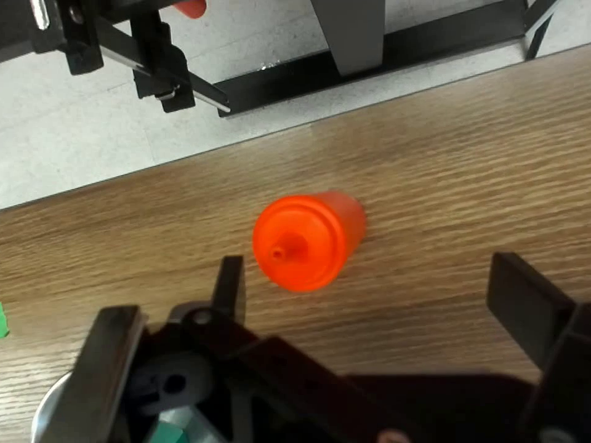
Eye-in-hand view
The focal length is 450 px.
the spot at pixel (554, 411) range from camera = 75 mm
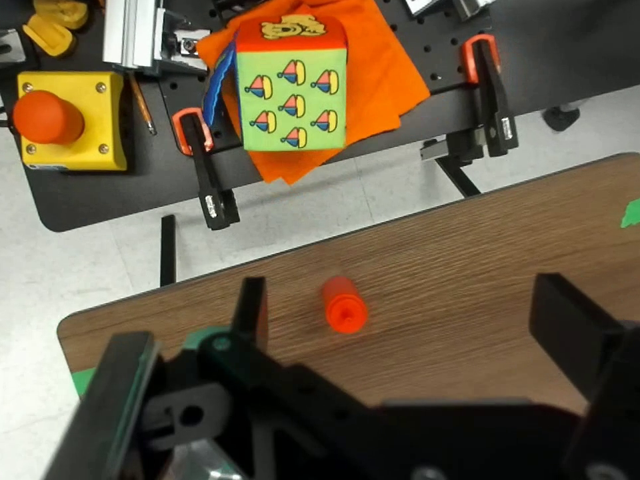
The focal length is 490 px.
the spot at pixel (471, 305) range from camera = 536 mm
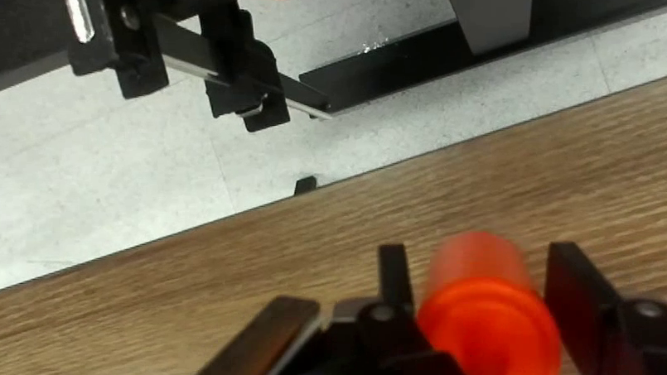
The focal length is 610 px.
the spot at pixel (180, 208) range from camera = 1049 mm
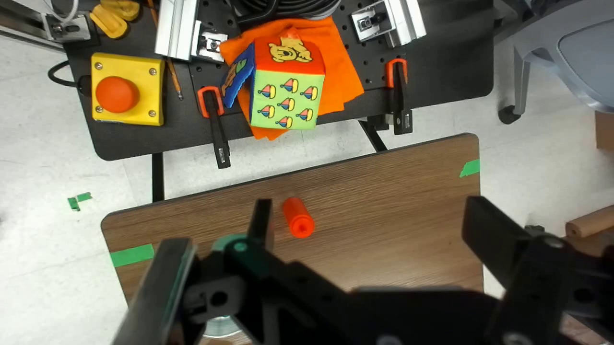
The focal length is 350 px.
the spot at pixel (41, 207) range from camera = 1121 mm
